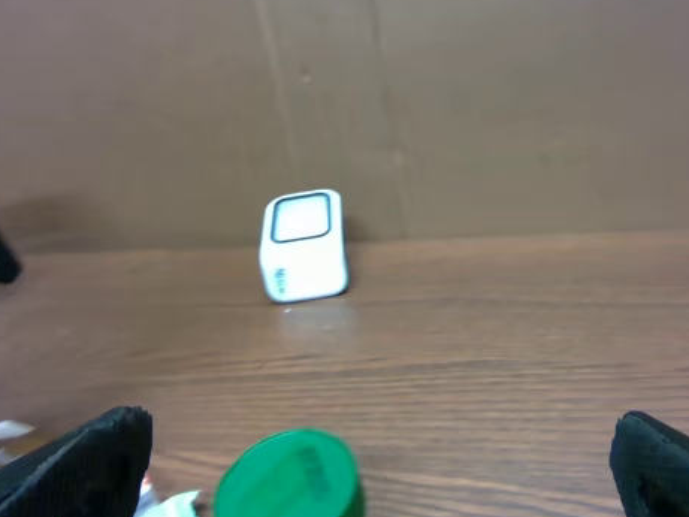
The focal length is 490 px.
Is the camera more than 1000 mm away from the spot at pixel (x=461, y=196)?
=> no
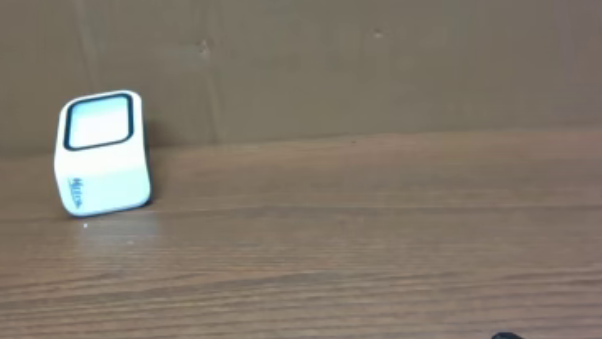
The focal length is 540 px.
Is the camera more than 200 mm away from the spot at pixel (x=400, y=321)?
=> yes
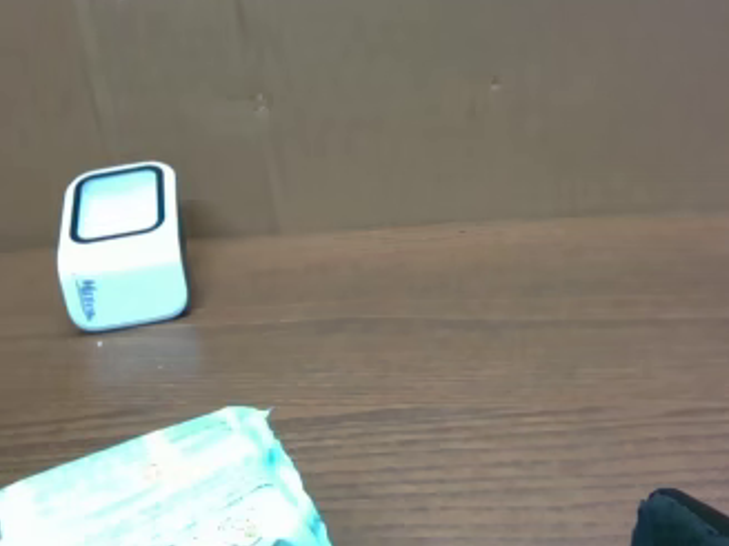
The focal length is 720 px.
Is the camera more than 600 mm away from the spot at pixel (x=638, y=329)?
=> no
